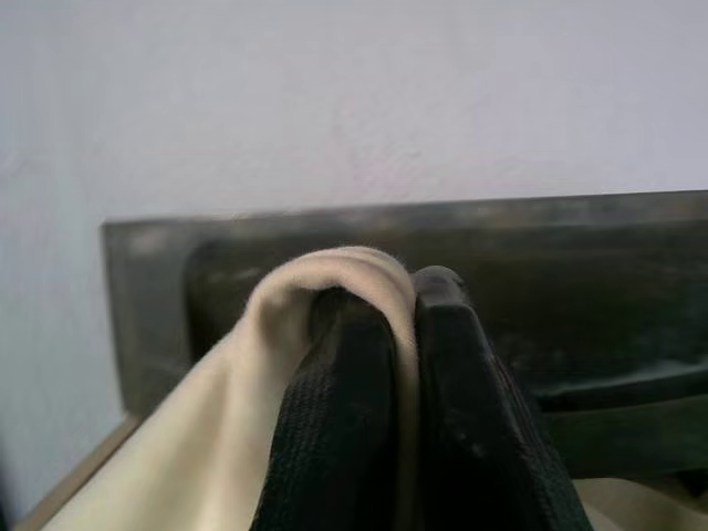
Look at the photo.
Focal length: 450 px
Locate the pinched cream cloth and estimate the distance from the camera (centimeters).
column 323, row 269, 7.7 cm
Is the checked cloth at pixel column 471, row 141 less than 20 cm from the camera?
not found
